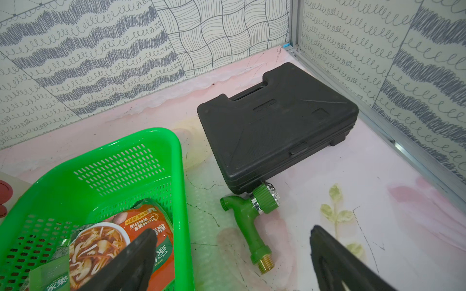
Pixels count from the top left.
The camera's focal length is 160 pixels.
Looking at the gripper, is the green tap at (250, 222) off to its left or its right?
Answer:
right
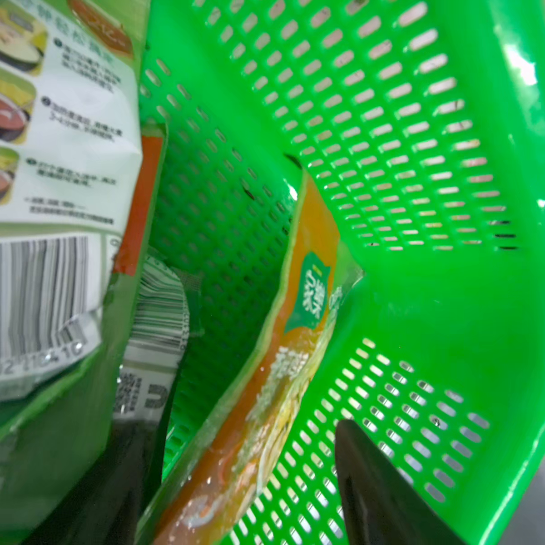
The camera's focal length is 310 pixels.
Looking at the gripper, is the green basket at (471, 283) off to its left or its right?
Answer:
right
